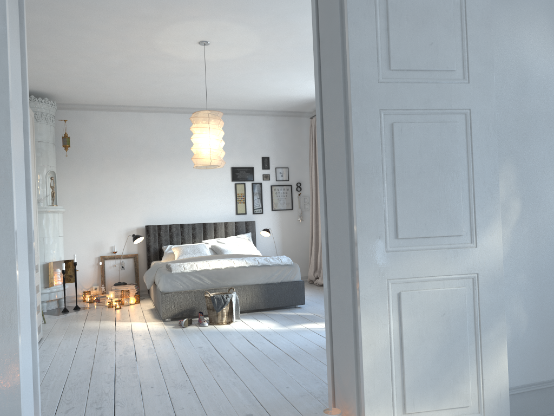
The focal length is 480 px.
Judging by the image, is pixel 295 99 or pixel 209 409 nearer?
pixel 209 409

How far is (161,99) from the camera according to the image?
22.3 ft

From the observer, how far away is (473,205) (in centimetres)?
210

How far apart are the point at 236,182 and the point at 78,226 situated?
2440 millimetres

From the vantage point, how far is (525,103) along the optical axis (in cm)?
240

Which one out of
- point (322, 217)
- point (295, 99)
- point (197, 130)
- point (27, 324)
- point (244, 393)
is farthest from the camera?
point (295, 99)

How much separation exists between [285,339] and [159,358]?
1070mm

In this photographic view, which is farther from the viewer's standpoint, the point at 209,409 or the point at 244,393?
the point at 244,393

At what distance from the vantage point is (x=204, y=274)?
5.27 metres

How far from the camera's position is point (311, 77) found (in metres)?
6.06

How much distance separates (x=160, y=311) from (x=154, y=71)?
2738 millimetres

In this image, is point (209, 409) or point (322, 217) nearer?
point (322, 217)

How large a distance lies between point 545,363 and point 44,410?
8.98 ft

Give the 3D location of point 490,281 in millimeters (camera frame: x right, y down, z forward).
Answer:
(937, 283, 2101)

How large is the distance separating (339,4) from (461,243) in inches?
45.9

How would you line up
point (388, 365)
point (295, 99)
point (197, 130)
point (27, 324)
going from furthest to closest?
point (295, 99), point (197, 130), point (388, 365), point (27, 324)

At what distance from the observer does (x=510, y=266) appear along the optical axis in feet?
7.69

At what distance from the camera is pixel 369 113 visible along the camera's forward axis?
2.02m

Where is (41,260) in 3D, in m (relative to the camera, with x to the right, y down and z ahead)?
(-2.97, 0.55, 6.07)

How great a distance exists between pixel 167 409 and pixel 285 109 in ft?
19.1

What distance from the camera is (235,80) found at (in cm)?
604

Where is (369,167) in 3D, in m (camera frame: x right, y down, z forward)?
(0.39, -0.21, 2.02)

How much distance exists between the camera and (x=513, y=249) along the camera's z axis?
2353mm
